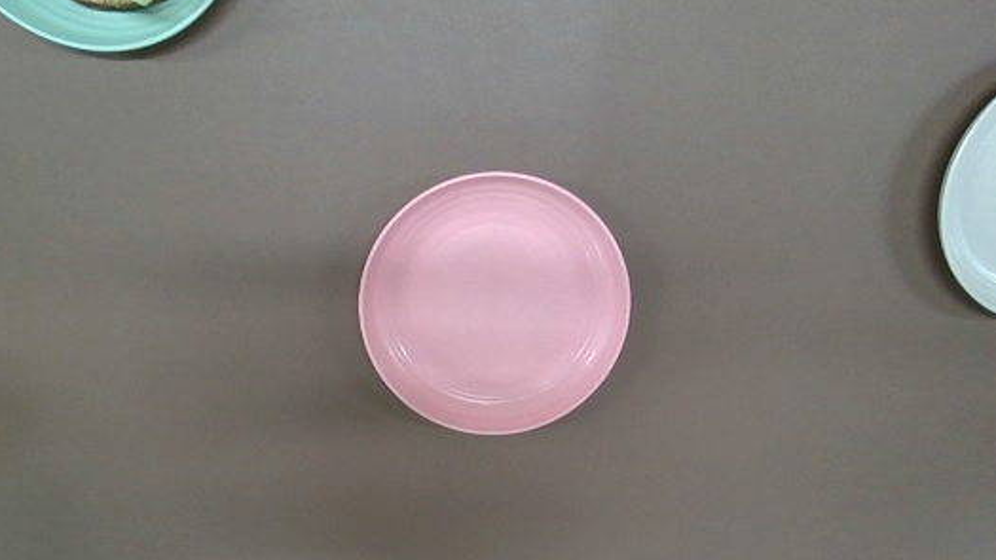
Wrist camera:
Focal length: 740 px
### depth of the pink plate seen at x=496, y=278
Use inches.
About 21.7 inches

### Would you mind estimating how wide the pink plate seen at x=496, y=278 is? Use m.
About 0.198 metres

